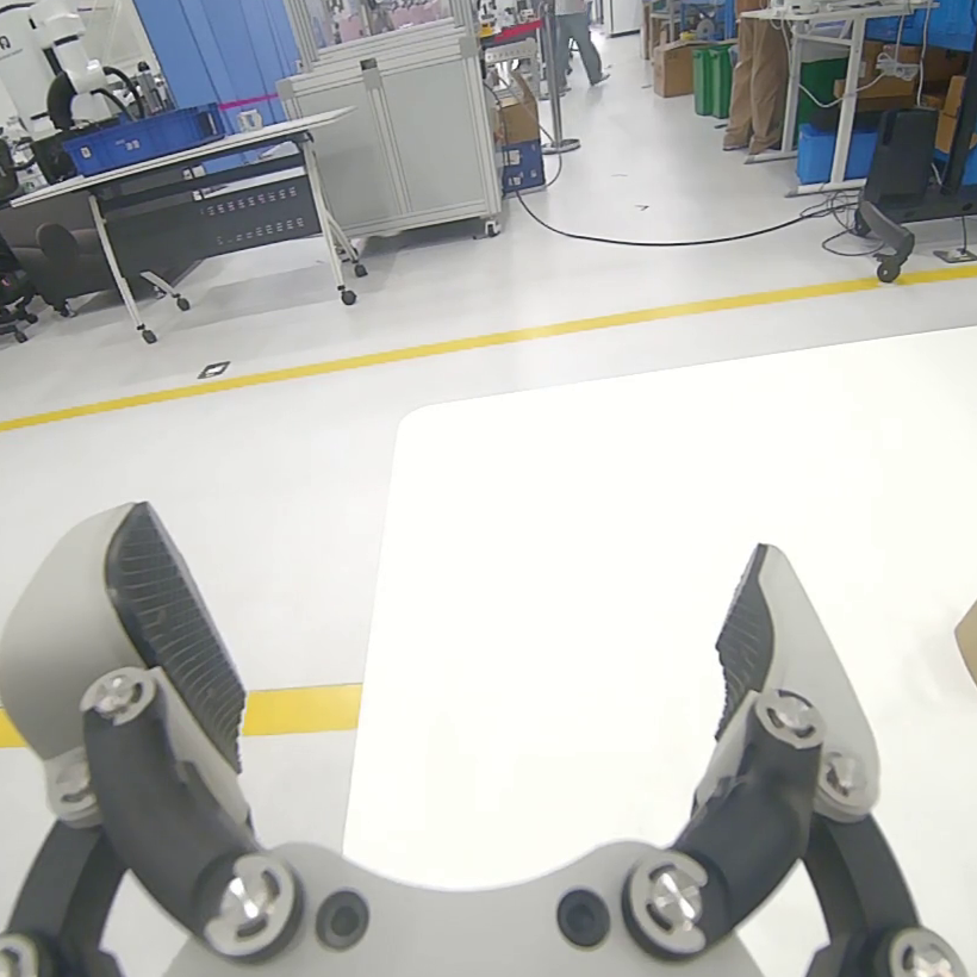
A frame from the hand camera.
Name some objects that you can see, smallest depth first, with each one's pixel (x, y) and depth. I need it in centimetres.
- blue plastic bin: [116, 145], 229.2 cm
- blue plastic bin: [815, 147], 266.7 cm
- cardboard box: [517, 122], 328.2 cm
- green bin: [704, 85], 427.8 cm
- cardboard box: [672, 62], 491.8 cm

